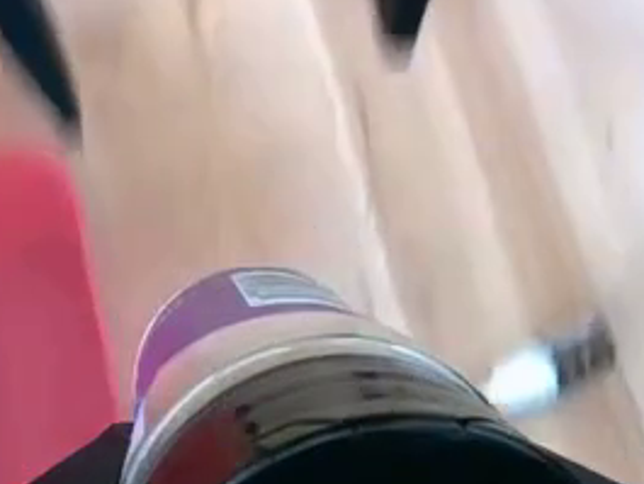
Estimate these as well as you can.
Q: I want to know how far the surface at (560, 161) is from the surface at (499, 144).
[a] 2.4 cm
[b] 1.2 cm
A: a
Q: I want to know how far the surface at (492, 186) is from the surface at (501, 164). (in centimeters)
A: 1.0 cm.
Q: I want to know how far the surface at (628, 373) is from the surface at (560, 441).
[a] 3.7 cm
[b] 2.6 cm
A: a
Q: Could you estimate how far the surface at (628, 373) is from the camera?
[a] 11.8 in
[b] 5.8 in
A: a
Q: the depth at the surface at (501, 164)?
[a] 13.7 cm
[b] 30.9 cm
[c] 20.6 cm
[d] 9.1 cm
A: b
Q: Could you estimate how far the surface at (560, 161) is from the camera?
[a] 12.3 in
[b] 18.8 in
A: a
